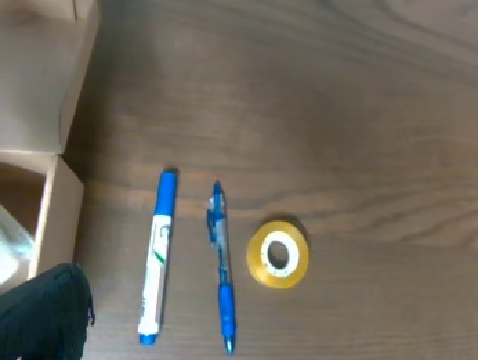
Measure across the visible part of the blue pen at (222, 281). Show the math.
Physical size ≈ 14.3 cm
Opposite edges: (213, 186), (229, 354)
Size in pixels = sqrt((229 - 213)^2 + (354 - 186)^2) = 169 px
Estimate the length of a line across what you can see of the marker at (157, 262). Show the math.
Physical size ≈ 14.4 cm
Opposite edges: (147, 345), (169, 170)
Size in pixels = sqrt((169 - 147)^2 + (345 - 170)^2) = 176 px
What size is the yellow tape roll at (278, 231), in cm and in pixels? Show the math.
Physical size ≈ 5.7 cm
Opposite edges: (278, 220), (278, 287)
Size in pixels = 287 - 220 = 67 px
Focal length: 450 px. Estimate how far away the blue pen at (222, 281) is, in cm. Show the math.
Distance from the camera = focal length * physical size / size in pixels = 450 * 14.3 / 169 = 38.1 cm
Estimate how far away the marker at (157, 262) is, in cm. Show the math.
Distance from the camera = focal length * physical size / size in pixels = 450 * 14.4 / 176 = 36.8 cm
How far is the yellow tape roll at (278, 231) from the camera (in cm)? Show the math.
Distance from the camera = focal length * physical size / size in pixels = 450 * 5.7 / 67 = 38.3 cm
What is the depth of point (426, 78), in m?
0.52
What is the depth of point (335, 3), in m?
0.52
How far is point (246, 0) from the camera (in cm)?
48.8
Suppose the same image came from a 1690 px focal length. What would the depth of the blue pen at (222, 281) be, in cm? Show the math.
Distance from the camera = focal length * physical size / size in pixels = 1690 * 14.3 / 169 = 143.0 cm
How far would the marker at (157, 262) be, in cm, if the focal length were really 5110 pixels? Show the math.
Distance from the camera = focal length * physical size / size in pixels = 5110 * 14.4 / 176 = 418.1 cm
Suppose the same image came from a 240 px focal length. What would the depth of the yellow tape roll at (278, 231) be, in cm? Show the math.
Distance from the camera = focal length * physical size / size in pixels = 240 * 5.7 / 67 = 20.4 cm
